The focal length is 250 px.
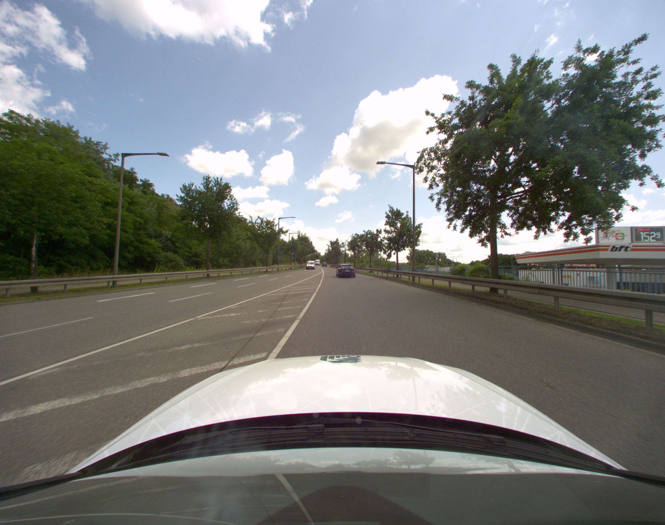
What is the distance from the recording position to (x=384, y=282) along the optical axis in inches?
772

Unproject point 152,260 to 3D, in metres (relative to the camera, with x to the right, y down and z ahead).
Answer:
(-20.31, -0.10, 27.34)

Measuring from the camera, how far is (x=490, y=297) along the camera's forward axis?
9.07 meters

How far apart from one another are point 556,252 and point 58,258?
37074 mm

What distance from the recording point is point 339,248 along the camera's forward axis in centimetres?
7138

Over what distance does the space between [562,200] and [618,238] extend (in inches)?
433

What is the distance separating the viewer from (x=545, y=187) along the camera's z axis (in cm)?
892

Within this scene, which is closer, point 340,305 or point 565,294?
point 565,294

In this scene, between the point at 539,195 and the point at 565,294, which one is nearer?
the point at 565,294

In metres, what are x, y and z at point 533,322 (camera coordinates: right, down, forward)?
(4.89, 1.50, 6.21)

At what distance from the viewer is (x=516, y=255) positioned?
23931mm

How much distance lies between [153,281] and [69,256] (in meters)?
6.29

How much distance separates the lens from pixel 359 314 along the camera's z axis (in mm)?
7502

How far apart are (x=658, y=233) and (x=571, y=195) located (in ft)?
46.7

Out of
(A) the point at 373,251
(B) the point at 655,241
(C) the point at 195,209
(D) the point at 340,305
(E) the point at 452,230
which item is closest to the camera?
(D) the point at 340,305

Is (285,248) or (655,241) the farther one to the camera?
(285,248)

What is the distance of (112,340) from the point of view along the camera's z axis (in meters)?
5.19

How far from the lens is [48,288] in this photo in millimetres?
14338

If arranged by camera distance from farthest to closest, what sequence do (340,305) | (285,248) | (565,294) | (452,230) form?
(285,248)
(452,230)
(340,305)
(565,294)

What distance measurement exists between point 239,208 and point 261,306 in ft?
61.6

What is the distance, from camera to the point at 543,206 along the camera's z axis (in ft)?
34.0

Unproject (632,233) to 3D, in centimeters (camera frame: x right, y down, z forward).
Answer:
(1774, -161, 1495)

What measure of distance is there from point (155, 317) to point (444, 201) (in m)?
12.1
